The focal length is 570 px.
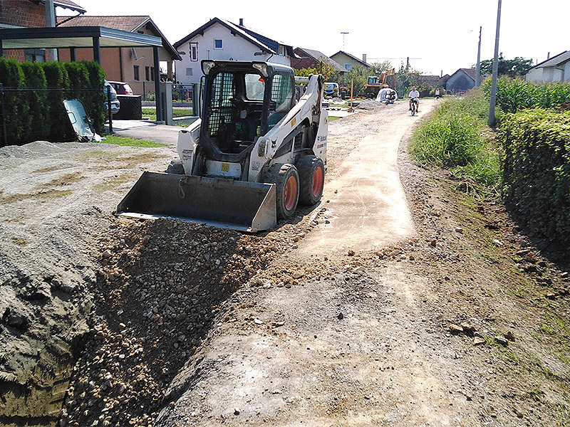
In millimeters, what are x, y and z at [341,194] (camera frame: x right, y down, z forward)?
(1061, -352, 10685)

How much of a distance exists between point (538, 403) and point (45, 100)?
1555 centimetres

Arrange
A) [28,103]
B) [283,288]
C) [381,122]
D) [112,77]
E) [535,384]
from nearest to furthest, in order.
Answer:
[535,384]
[283,288]
[28,103]
[381,122]
[112,77]

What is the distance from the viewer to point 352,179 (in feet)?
39.3

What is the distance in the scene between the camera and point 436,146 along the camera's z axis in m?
15.1

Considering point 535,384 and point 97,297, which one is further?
point 97,297

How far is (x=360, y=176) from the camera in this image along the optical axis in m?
12.4

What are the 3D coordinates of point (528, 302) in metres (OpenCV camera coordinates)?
(2.78, 1.02, 6.44)

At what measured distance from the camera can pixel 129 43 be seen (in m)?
22.7

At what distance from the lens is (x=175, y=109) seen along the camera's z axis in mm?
34381

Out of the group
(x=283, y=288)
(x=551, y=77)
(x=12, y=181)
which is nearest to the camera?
(x=283, y=288)

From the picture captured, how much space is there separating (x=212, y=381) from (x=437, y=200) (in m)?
6.95

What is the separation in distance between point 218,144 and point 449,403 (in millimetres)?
6090

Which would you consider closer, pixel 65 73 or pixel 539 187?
pixel 539 187

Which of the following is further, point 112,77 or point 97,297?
point 112,77

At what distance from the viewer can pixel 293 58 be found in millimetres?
55603

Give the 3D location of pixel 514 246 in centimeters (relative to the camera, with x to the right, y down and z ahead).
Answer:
(347, 50, 856)

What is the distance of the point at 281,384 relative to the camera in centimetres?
463

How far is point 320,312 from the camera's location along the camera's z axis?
230 inches

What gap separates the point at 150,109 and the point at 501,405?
3039 centimetres

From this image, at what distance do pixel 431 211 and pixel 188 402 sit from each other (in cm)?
619

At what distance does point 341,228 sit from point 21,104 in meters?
11.0

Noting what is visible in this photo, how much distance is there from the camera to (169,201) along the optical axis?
337 inches
